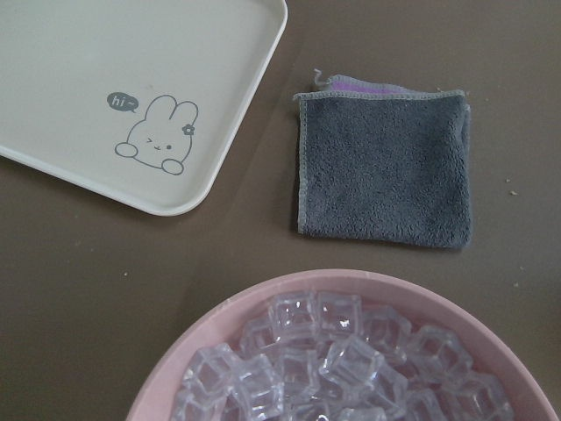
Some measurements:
What is the Euclidean distance between the spot at <315, 262> and the spot at <194, 302>, in meters? Just the number.
Answer:
0.091
In three-dimensional space, how far apart are the spot at <384, 273> and the spot at <333, 113>, in meters? Just the number.
Answer:
0.127
Give the depth of the spot at <260, 139> relative to the camera. Report lengths in meters. Just the number.
Answer:
0.324
